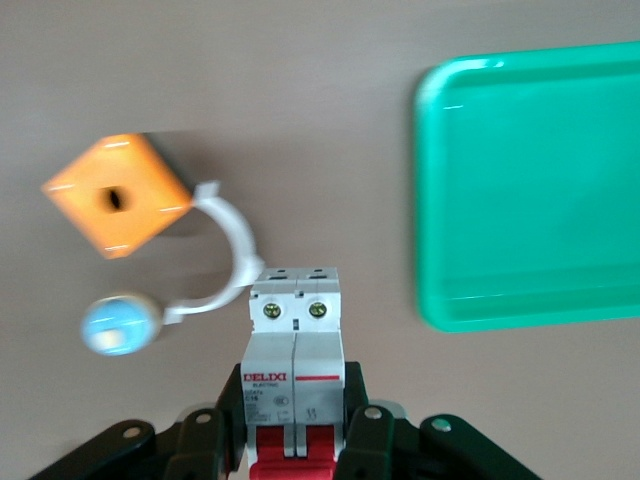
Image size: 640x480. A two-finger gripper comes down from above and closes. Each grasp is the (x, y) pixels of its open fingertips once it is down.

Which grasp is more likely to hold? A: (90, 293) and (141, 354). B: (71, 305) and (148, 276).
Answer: A

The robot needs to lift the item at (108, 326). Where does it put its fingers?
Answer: [[91, 295], [159, 343]]

